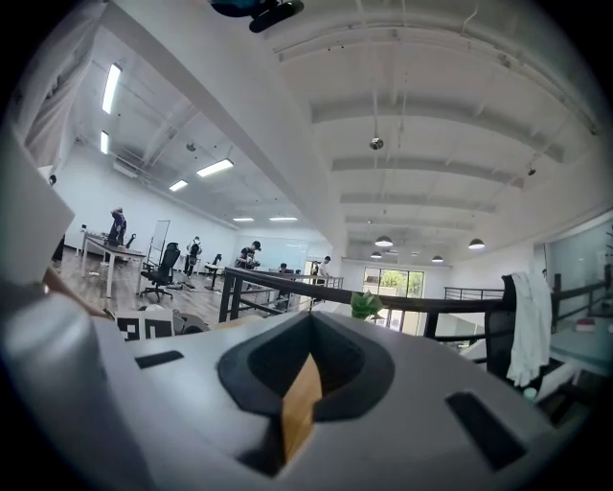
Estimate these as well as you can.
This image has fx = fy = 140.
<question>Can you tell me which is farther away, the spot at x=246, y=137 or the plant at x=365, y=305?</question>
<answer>spot at x=246, y=137</answer>
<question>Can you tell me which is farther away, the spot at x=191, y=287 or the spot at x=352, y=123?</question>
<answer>spot at x=191, y=287</answer>
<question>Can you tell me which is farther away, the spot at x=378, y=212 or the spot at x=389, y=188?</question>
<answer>spot at x=378, y=212</answer>
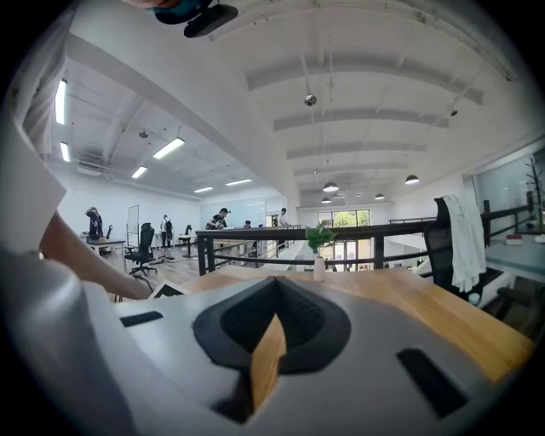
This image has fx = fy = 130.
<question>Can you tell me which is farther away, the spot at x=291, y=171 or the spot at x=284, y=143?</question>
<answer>spot at x=291, y=171</answer>
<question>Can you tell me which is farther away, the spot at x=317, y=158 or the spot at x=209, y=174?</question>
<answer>spot at x=209, y=174</answer>
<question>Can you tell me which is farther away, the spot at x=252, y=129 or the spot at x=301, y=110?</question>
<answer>spot at x=301, y=110</answer>
